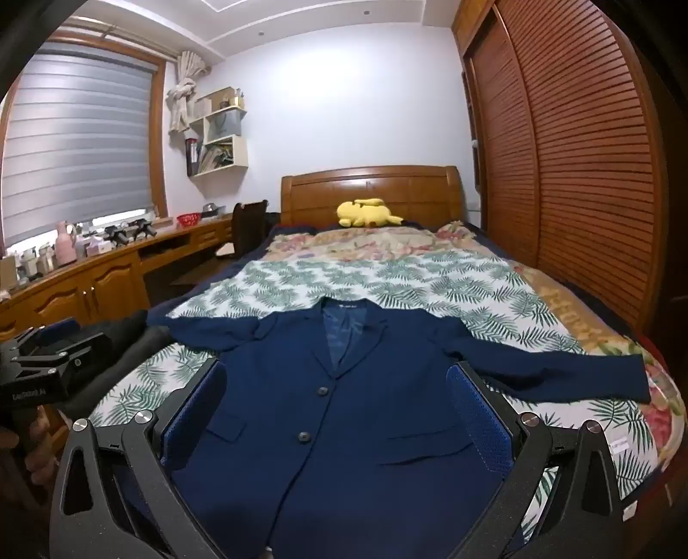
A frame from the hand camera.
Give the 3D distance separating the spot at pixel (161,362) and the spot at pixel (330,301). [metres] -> around 0.49 m
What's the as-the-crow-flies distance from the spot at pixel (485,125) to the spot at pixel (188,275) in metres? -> around 2.22 m
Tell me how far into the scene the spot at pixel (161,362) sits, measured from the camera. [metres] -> around 0.51 m
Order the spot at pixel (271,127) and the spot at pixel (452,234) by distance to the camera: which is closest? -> the spot at pixel (452,234)
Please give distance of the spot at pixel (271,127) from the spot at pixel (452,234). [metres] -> around 1.77 m
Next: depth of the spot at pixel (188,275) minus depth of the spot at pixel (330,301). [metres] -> around 0.83 m
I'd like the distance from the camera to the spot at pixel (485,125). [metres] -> around 1.30 m
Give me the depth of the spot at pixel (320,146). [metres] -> around 2.01 m
